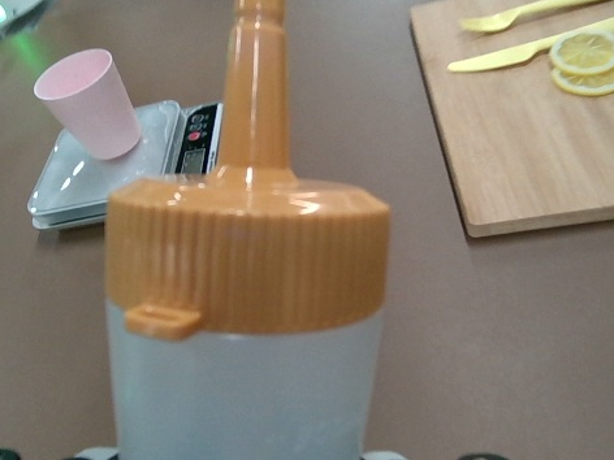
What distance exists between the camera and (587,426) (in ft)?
0.950

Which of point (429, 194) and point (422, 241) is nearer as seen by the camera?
point (422, 241)

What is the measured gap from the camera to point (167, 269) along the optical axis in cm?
7.7

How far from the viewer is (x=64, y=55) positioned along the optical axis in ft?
2.517

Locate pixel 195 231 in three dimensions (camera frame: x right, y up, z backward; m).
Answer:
(-0.017, 0.000, -0.075)

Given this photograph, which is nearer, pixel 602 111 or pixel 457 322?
pixel 457 322

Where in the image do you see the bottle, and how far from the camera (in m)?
(243,356), 0.079 m

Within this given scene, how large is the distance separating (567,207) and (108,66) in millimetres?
390

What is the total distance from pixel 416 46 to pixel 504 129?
0.168 metres

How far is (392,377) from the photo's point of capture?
1.091ft

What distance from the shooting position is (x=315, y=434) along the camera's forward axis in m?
0.090

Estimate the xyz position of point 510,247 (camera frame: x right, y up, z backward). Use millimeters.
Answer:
(149, -13, -376)

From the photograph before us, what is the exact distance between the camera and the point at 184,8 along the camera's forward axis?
2.526 ft

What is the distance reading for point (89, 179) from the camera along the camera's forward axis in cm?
48.3

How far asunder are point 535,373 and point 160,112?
426 mm

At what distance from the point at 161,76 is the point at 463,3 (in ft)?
1.231

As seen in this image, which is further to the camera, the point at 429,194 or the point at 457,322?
the point at 429,194

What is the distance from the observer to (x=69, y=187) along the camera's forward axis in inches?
19.00
